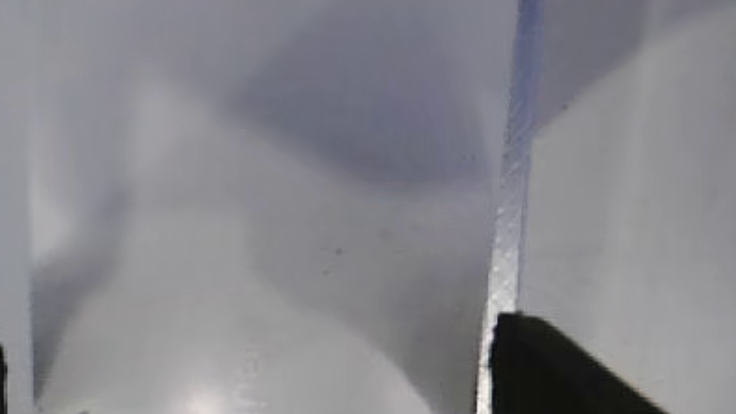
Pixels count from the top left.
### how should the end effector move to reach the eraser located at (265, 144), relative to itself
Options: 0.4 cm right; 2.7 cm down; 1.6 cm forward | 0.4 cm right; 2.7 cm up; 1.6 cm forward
0.4 cm right; 2.7 cm up; 1.6 cm forward

